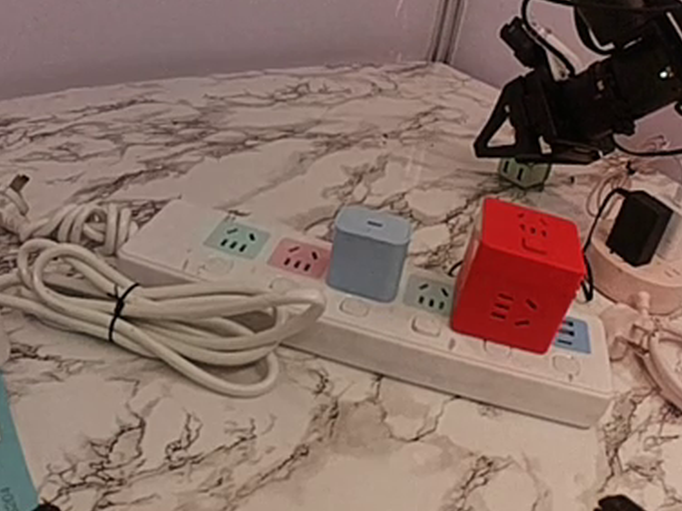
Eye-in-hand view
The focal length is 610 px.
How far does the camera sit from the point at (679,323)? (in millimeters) 434 mm.
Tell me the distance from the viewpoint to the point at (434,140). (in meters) 0.665 m.
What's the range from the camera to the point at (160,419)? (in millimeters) 289 mm.
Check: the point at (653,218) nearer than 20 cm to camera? No.
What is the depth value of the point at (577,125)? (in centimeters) 47.2 cm.
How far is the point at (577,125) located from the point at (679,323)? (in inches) 7.1 in.
